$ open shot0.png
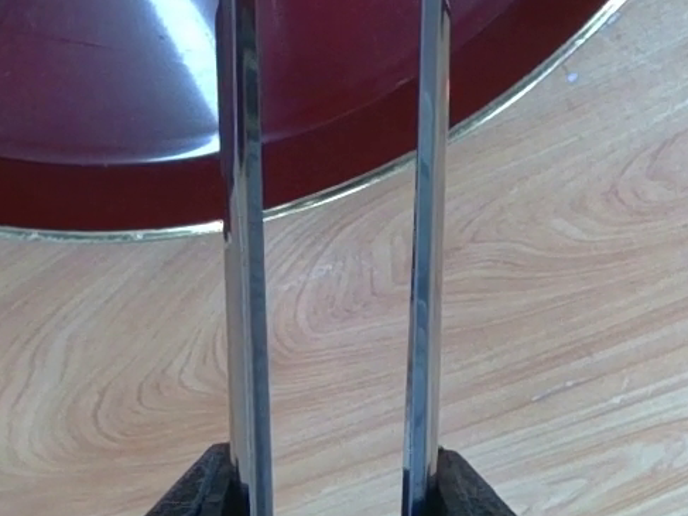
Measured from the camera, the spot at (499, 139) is 236 mm away.
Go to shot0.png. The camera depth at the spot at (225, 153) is 222 mm.
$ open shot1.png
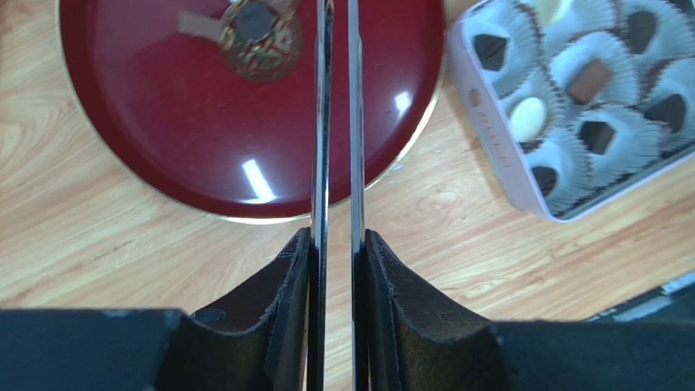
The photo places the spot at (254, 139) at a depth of 342 mm.
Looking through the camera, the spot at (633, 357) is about 32 mm away.
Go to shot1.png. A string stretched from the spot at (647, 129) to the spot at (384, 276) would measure 346 mm.
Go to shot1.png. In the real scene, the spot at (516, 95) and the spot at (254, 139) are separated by 224 mm, point to point.
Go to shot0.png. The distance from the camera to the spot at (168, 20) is 220 mm.
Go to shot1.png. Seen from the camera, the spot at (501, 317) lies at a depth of 382 mm.
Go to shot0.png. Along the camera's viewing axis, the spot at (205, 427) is 269 mm out.
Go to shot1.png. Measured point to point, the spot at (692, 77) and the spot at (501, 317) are 261 mm apart.
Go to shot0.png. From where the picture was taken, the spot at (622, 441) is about 275 mm away.
